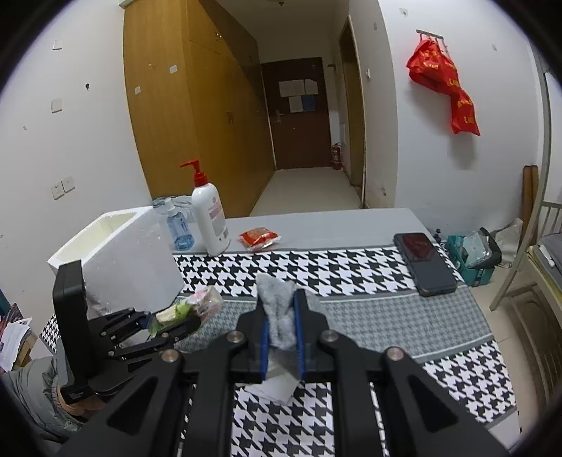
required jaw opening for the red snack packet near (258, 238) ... 72 mm.
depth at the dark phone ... 277 mm.
